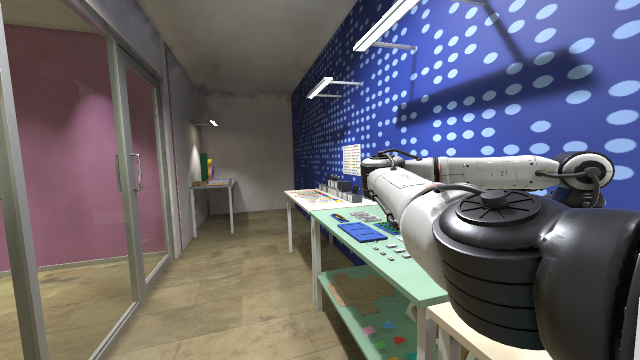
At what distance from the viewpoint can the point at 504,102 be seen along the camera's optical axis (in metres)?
1.10

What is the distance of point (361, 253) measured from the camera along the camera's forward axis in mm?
1064

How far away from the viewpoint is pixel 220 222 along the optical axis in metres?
4.86

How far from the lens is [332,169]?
3333 mm

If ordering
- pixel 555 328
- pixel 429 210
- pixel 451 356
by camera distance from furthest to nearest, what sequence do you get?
pixel 451 356 → pixel 429 210 → pixel 555 328

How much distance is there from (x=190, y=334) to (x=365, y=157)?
198.8cm

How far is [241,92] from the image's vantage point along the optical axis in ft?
18.15

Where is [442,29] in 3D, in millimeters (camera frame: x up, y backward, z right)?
(856, -1414, 697)

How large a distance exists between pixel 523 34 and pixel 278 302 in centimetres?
229.1

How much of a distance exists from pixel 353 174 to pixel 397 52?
1241 mm

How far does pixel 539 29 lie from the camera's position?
959mm

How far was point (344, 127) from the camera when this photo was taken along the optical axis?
9.385 ft

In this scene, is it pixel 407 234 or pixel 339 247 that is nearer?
pixel 407 234

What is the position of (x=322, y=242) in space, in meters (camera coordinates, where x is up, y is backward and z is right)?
(-0.894, -3.557, 0.036)

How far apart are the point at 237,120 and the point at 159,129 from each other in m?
2.84

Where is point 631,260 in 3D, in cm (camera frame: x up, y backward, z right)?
(-3.8, -11.9, 14.9)

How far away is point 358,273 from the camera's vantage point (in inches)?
76.65

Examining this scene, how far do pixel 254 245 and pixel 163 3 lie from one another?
2894 millimetres

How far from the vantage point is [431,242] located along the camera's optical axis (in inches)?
8.21

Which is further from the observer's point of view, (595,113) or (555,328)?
(595,113)

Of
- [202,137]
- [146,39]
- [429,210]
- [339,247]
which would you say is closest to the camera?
[429,210]

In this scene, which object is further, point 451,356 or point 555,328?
point 451,356

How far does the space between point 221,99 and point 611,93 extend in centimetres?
578.1
